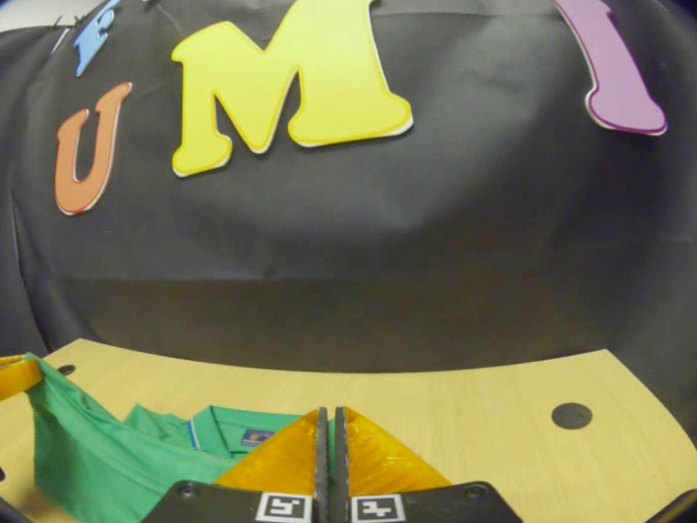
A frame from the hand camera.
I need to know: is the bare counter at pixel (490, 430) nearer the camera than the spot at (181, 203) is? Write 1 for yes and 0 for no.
1

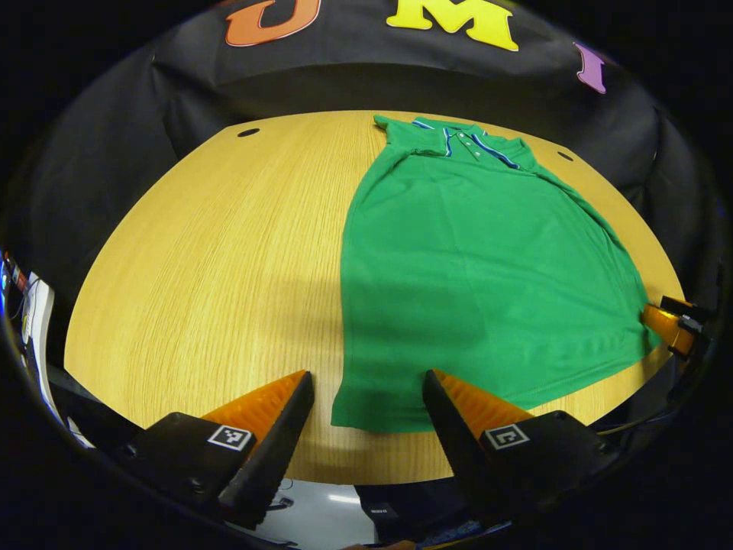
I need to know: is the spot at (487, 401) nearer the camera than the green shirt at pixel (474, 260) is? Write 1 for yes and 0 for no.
1

